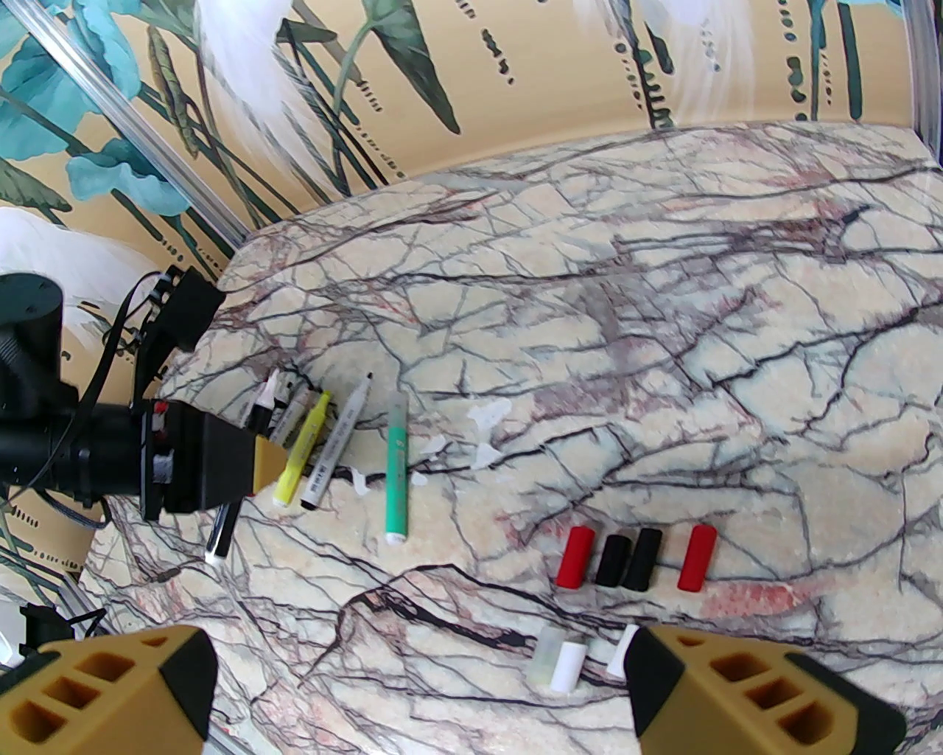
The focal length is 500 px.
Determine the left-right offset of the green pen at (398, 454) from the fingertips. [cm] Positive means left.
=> 2.4
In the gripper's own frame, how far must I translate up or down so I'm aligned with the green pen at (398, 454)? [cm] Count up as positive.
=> -14.3
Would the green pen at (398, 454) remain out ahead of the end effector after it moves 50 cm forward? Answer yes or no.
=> No.
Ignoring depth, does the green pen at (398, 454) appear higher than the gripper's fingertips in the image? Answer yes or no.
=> Yes.
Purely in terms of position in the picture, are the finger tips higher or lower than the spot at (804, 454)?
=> Lower.
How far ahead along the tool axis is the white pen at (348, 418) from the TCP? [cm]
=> 32.4
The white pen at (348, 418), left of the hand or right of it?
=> left
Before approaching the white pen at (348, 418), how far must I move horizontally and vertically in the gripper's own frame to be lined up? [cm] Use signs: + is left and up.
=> (7.1, -14.8)
